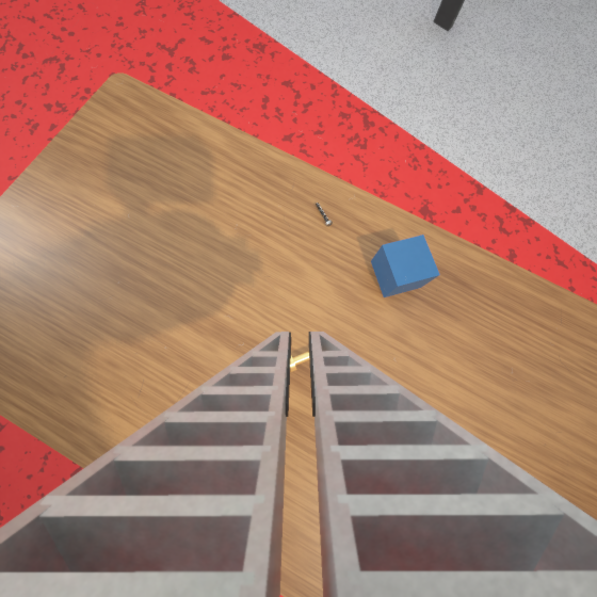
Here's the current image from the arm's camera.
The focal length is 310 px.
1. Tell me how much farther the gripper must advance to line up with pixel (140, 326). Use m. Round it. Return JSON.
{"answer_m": 0.11}
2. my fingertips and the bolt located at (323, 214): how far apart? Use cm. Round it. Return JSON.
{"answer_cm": 16}
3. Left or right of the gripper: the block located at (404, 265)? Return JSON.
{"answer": "right"}
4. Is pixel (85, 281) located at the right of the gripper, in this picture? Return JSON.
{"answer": false}
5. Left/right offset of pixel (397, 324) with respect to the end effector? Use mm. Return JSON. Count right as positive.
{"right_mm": 72}
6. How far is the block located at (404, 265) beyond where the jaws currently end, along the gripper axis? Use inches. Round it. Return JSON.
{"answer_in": 4}
